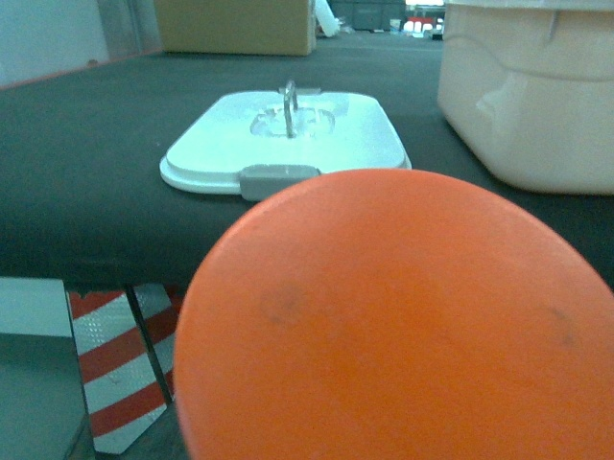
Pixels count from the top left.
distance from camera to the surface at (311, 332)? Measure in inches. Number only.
2.5
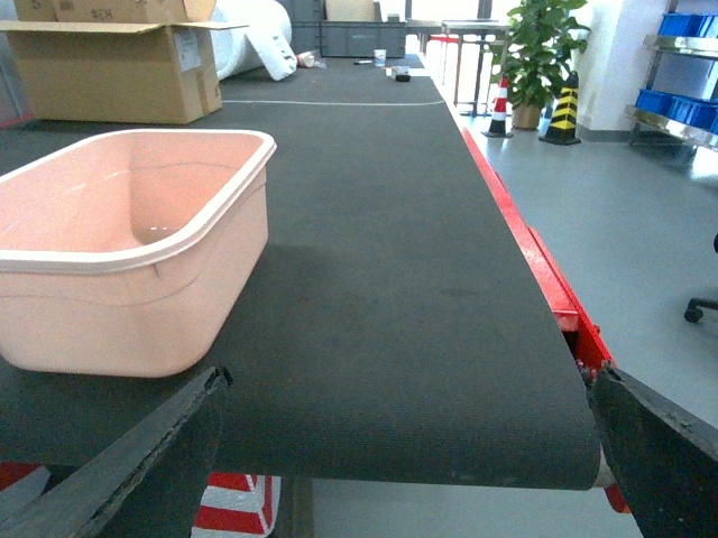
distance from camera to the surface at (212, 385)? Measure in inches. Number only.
3.8
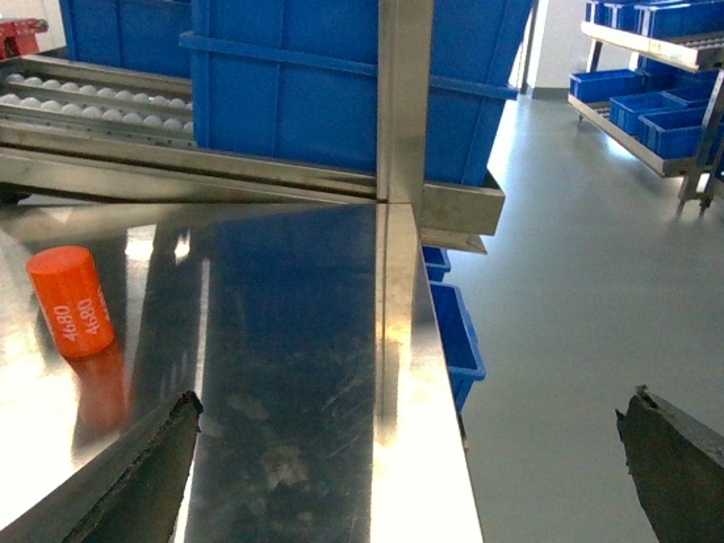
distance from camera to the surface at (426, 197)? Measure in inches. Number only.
31.9
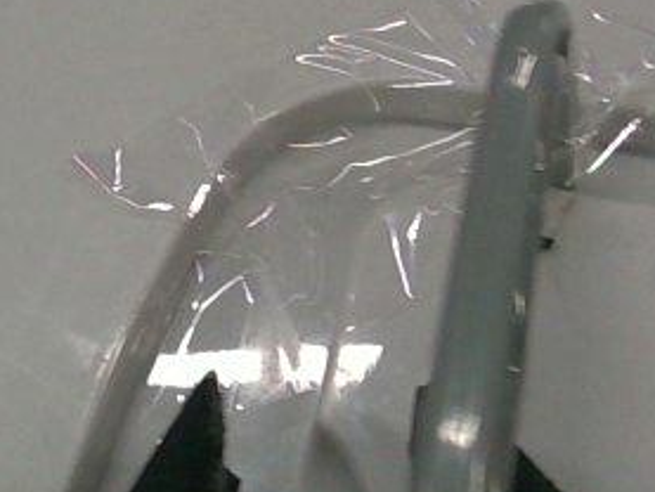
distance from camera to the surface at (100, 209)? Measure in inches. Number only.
4.9
